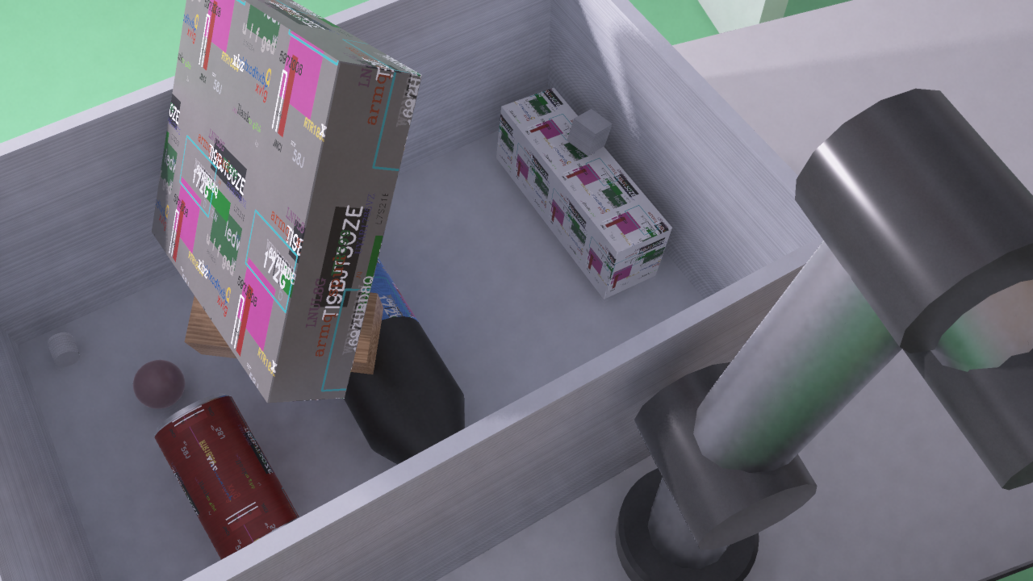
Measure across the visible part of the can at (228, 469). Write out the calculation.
Physical size ≈ 6.4 cm
Edge pixels: (185, 493), (262, 451)
Apparent size = √((262 - 185)² + (493 - 451)²) = 88 px
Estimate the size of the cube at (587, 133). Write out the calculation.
Physical size ≈ 3.7 cm
Edge pixels: (578, 147), (601, 115)
Apparent size = √((601 - 578)² + (147 - 115)²) = 39 px
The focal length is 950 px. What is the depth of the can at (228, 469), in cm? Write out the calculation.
Depth = focal length × physical size / apparent size = 950 × 6.4 / 88 = 69.1 cm
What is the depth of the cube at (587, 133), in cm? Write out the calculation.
Depth = focal length × physical size / apparent size = 950 × 3.7 / 39 = 90.1 cm
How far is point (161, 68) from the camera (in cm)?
233.7
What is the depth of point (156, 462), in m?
0.82
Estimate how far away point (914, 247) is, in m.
0.41
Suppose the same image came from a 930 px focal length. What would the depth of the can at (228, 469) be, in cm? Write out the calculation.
Depth = focal length × physical size / apparent size = 930 × 6.4 / 88 = 67.6 cm
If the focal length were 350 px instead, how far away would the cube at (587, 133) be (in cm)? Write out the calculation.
Depth = focal length × physical size / apparent size = 350 × 3.7 / 39 = 33.2 cm
